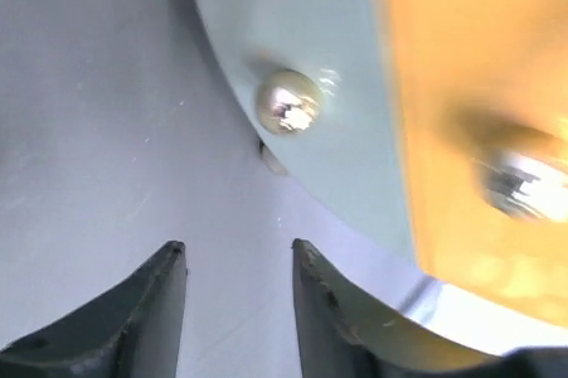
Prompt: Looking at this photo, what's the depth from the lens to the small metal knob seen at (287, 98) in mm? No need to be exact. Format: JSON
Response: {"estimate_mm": 158}

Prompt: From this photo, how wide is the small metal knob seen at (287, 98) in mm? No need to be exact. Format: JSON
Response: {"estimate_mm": 21}

